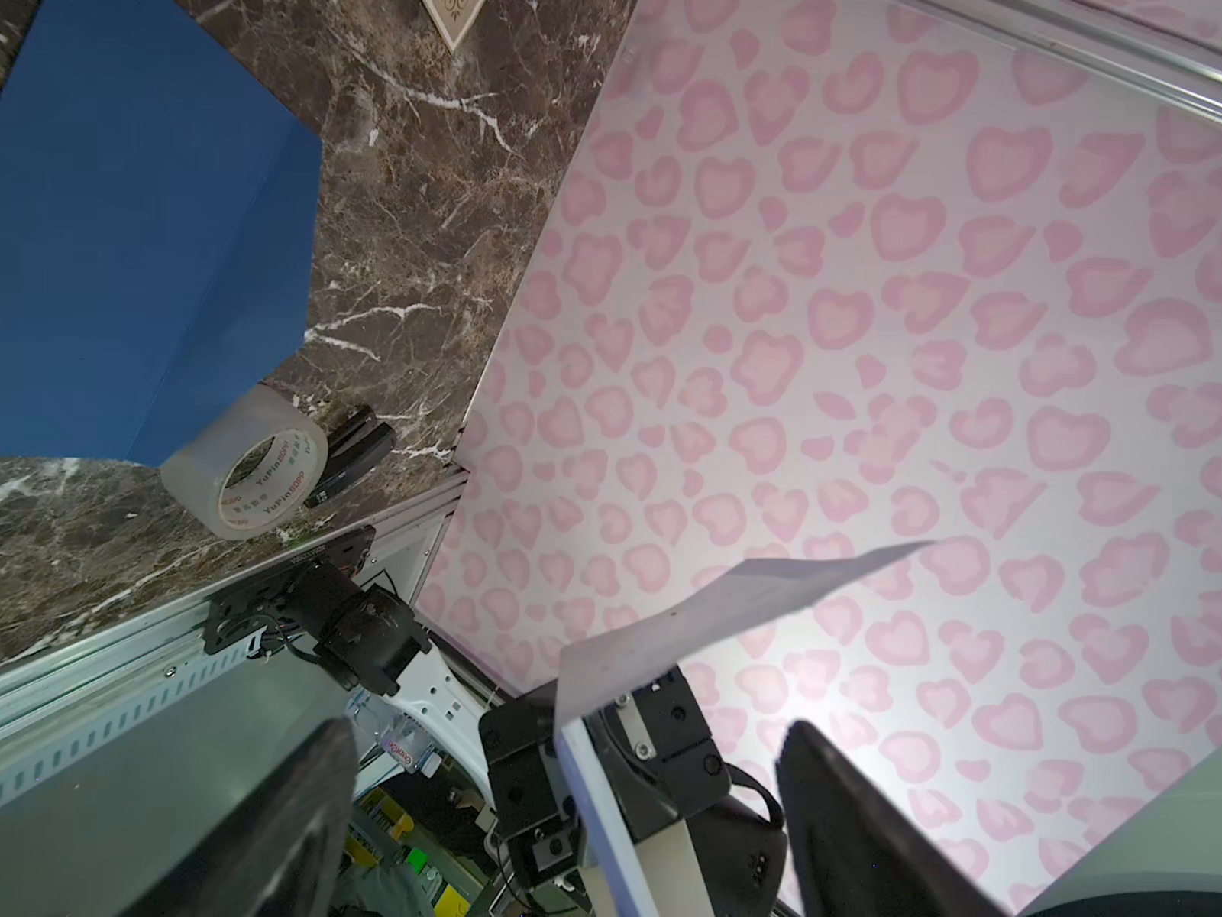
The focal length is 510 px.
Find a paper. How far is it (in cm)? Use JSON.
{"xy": [105, 307], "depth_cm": 26.2}
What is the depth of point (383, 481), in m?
0.599
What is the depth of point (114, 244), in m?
0.252
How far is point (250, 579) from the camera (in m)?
0.479
